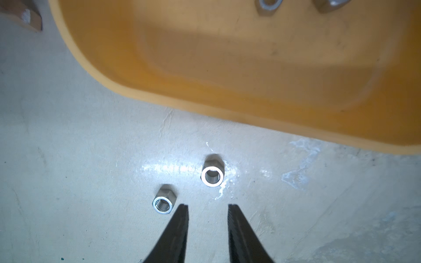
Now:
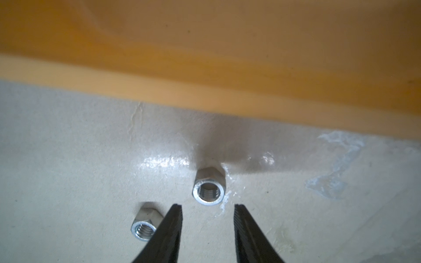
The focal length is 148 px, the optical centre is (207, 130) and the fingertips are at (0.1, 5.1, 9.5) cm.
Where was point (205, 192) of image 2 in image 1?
[209, 178]
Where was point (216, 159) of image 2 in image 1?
[219, 154]
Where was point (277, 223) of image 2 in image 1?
[261, 207]
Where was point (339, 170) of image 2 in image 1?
[305, 168]
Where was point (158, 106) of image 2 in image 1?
[182, 115]
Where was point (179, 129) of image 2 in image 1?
[195, 131]
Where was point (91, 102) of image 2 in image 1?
[137, 108]
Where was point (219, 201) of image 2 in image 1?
[219, 186]
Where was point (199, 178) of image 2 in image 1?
[206, 166]
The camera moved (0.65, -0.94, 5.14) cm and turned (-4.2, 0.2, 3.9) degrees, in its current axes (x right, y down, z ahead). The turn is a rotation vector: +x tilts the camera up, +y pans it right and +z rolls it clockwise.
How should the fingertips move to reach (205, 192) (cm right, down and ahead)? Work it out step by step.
Same point in image 1: (209, 178)
Lens distortion: small
Without the rotation = (209, 178) rotated by (4.2, -0.2, -3.9) degrees = (211, 166)
Disparity in y = 166 − 192 = -26 px
Pixels from centre = 166 − 130 = 36 px
Depth = (focal length × move down − pixels from centre × move ahead) ÷ disparity = (148 × (-0.94) − 36 × 5.14) ÷ (-26) = (-139.12 − 185.04) ÷ (-26) = -324.16 ÷ (-26) = 12.5 cm
Right of the camera ≈ -0.2 cm
Down from the camera ≈ 4.9 cm
From the fingertips = (right, down, depth) − fingertips = (-0.2, 4.9, 12.5) − (0.1, 5.1, 9.5) = (-0.3, -0.2, 3.0) cm
Between the fingers? no
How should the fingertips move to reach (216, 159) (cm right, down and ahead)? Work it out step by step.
Same point in image 1: (219, 154)
Lens distortion: small
Without the rotation = (219, 154) rotated by (4.2, -0.2, -3.9) degrees = (220, 142)
Disparity in y = 142 − 159 = -17 px
Pixels from centre = 142 − 130 = 12 px
Depth = (focal length × move down − pixels from centre × move ahead) ÷ disparity = (148 × (-0.94) − 12 × 5.14) ÷ (-17) = (-139.12 − 61.68) ÷ (-17) = -200.8 ÷ (-17) = 11.8 cm
Right of the camera ≈ 0.7 cm
Down from the camera ≈ 2.1 cm
From the fingertips = (right, down, depth) − fingertips = (0.7, 2.1, 11.8) − (0.1, 5.1, 9.5) = (0.6, -3.0, 2.3) cm
Between the fingers? no
